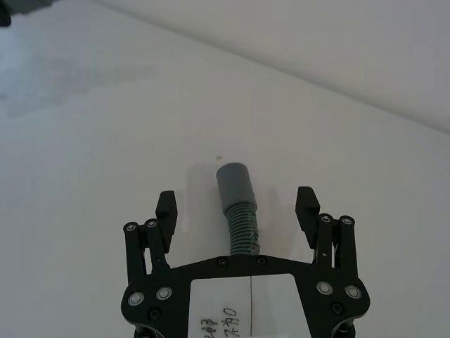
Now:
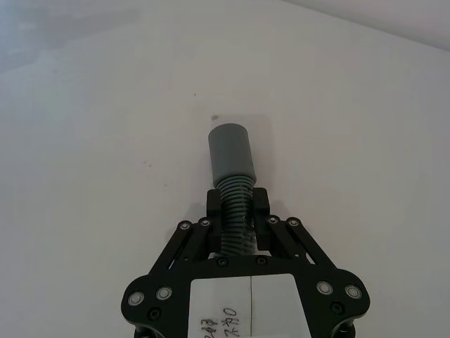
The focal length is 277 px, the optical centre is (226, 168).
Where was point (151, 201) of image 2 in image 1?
hidden
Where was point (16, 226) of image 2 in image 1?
[46, 254]
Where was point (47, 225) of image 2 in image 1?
[74, 254]
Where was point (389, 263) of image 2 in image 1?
hidden
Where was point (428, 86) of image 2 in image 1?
[377, 152]
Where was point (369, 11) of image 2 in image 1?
[332, 94]
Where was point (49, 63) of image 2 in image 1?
[78, 119]
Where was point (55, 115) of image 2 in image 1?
[82, 162]
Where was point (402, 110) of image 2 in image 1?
[359, 169]
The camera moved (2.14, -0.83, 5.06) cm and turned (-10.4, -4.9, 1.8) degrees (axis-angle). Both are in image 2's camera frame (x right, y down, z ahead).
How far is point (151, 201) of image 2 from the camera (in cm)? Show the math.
Match in image 1: hidden, so can't triangulate
Estimated depth ≈ 18.8 cm
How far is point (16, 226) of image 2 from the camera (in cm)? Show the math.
Match in image 1: (46, 254)
Lens distortion: small
With the camera's turn undone = (46, 254) rotated by (10.4, 4.9, -1.8) degrees = (86, 203)
Shift in x = 86 − 16 = 70 px
Pixels from centre = 86 − 226 = -140 px
Depth = (focal length × move right − pixels from centre × move ahead) ÷ shift = (277 × 2.14 − (-140) × 5.06) ÷ 70 = (592.78 − (-708.4)) ÷ 70 = 1301.18 ÷ 70 = 18.6 cm
